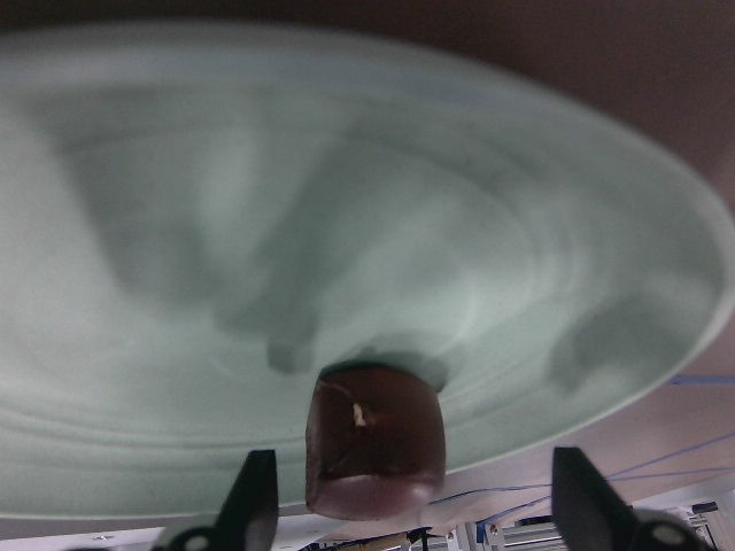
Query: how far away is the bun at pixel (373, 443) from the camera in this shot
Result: 13.8 cm.
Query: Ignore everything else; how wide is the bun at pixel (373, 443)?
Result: 4.0 cm.
